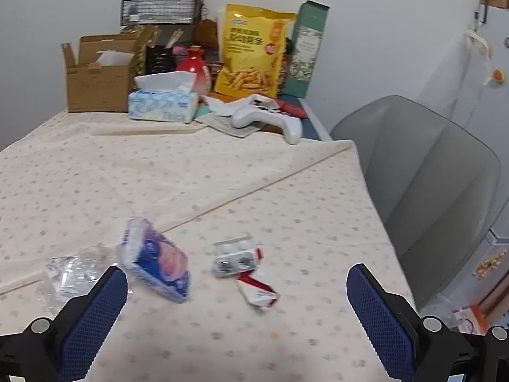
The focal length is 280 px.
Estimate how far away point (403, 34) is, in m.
0.812
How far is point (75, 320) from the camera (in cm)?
6.8
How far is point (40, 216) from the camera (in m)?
0.289
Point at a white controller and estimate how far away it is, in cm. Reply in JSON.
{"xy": [249, 114], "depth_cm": 58.0}
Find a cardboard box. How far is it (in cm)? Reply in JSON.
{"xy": [94, 86], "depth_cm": 53.7}
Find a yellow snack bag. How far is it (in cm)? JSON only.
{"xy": [254, 33], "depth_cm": 69.9}
